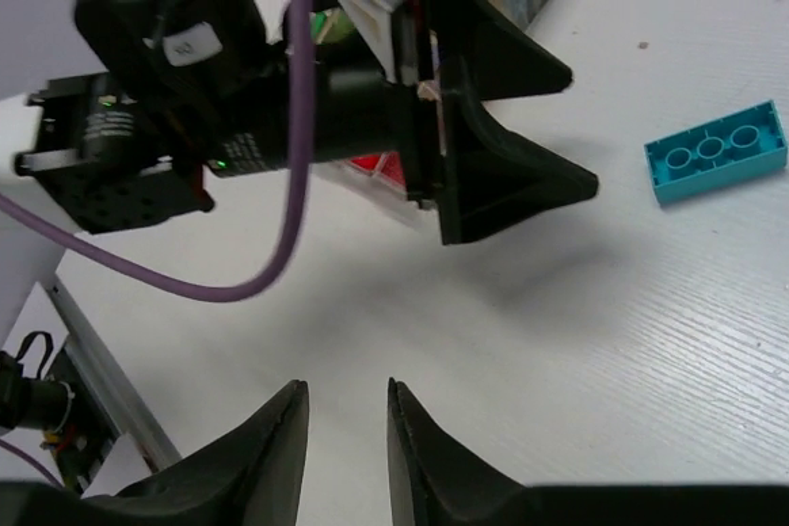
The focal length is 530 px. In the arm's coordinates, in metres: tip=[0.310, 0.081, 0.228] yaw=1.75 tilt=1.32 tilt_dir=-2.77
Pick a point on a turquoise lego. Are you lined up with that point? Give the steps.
Turquoise lego: pixel (739, 148)
Spot straight below the gripper: (567, 470)
Offset right in the image ~ 0.119 m
Offset up in the image ~ 0.160 m
Image right, in the arm's axes = (cos(yaw), sin(yaw)) = (cos(1.75), sin(1.75)) = (-0.178, 0.984)
Image up, in the arm's axes = (-sin(yaw), cos(yaw)) = (-0.984, -0.178)
Move = offset right * image right + offset up * image up = 0.119 * (-0.178, 0.984) + 0.160 * (-0.984, -0.178) = (-0.179, 0.089) m
New position = tip + move = (0.310, 0.081) + (-0.179, 0.089) = (0.131, 0.170) m
Distance to move = sqrt((-0.179)**2 + 0.089**2) = 0.200 m
Lined up (within 0.02 m)? 0.200 >= 0.02, so no
